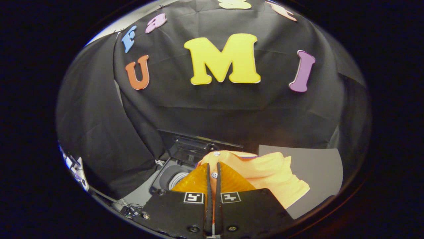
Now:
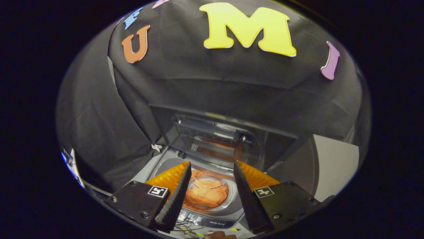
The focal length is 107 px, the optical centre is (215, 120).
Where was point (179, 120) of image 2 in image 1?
[176, 139]
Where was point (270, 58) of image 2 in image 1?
[241, 86]
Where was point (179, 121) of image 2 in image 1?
[177, 140]
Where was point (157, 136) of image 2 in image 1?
[160, 153]
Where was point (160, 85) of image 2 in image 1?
[162, 111]
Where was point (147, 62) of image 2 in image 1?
[150, 91]
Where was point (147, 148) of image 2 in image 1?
[152, 163]
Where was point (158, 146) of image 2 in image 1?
[161, 161]
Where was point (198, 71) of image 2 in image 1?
[189, 102]
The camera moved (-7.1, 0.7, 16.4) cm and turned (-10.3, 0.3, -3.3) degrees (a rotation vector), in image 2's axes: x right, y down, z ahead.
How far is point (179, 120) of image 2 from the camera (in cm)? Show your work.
Match in image 1: (176, 139)
Lens distortion: too large to triangulate
Estimated depth ≈ 24.0 cm
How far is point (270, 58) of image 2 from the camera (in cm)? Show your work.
Match in image 1: (241, 86)
Lens distortion: too large to triangulate
Estimated depth ≈ 30.5 cm
